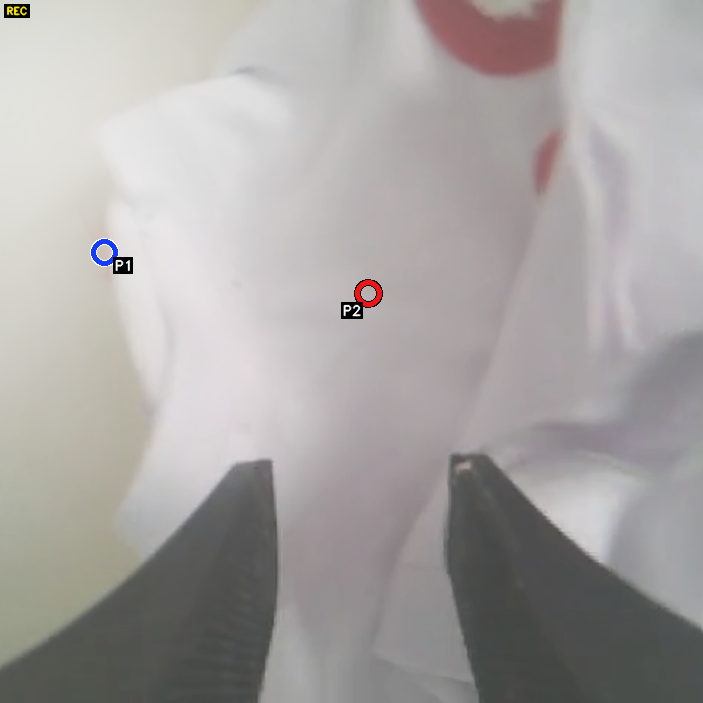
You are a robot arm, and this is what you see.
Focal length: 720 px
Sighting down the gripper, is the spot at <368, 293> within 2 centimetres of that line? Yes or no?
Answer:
yes
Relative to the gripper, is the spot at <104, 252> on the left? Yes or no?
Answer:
yes
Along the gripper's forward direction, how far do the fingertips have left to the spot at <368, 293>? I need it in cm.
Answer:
~9.0 centimetres
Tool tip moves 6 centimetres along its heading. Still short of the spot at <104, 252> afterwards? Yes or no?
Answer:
yes
